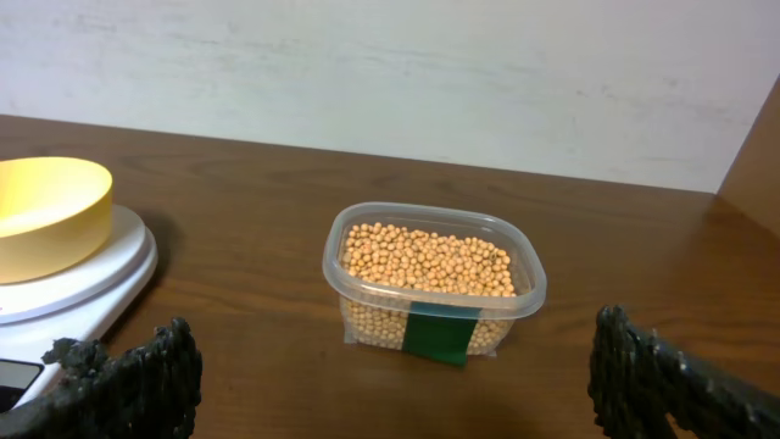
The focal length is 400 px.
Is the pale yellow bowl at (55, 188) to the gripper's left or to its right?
left
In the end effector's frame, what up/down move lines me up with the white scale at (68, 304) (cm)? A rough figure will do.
9 centimetres down
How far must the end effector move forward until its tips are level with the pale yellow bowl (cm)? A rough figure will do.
approximately 23 centimetres
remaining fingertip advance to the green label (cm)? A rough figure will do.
approximately 15 centimetres
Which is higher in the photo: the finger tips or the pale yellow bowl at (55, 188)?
the pale yellow bowl at (55, 188)
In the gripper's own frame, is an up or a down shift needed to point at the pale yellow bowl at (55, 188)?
down
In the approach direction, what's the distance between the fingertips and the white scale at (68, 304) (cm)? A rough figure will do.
approximately 14 centimetres
